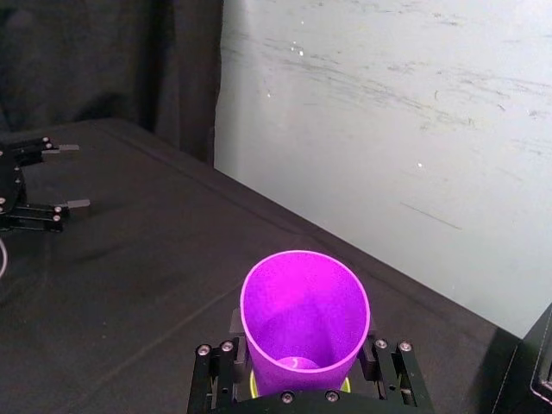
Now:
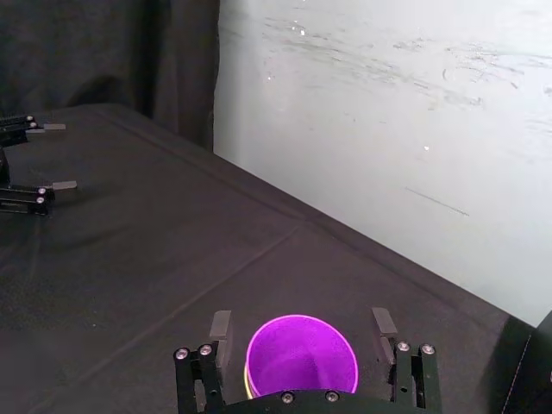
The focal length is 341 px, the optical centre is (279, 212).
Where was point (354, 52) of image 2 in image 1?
[351, 72]
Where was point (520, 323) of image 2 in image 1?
[507, 334]
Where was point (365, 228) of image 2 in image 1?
[361, 241]
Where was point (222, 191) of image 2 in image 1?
[223, 206]
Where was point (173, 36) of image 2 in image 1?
[176, 55]
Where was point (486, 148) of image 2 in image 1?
[476, 166]
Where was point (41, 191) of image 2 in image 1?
[57, 209]
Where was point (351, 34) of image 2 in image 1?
[347, 55]
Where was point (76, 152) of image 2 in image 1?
[82, 167]
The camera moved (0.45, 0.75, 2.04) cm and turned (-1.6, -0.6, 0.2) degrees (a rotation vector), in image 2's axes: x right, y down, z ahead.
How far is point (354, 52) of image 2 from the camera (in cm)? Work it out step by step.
Match in image 1: (351, 72)
Lens distortion: small
Without the rotation = (351, 72) rotated by (1.6, 0.6, -0.2) degrees = (355, 60)
Disparity in y = 60 - 52 = 8 px, too small to triangulate
Estimated depth ≈ 63.2 cm
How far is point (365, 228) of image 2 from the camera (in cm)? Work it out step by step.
Match in image 1: (361, 241)
Lens distortion: small
Without the rotation = (361, 241) rotated by (1.6, 0.6, -0.2) degrees = (365, 231)
Disparity in y = 231 - 228 = 3 px, too small to triangulate
Estimated depth ≈ 76.2 cm
